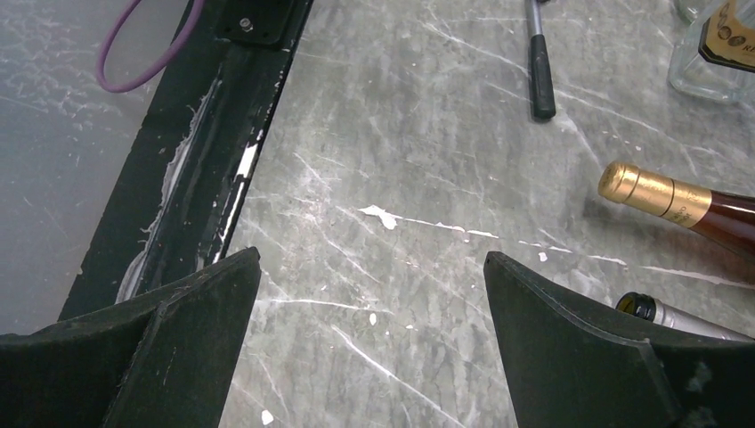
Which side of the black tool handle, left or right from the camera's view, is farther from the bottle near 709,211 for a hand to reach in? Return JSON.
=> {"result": "left"}
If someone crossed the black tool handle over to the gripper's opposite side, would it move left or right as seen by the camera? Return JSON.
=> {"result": "left"}
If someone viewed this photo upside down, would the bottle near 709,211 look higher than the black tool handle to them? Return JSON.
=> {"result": "yes"}
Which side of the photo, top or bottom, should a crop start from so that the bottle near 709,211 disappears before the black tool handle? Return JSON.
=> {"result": "bottom"}
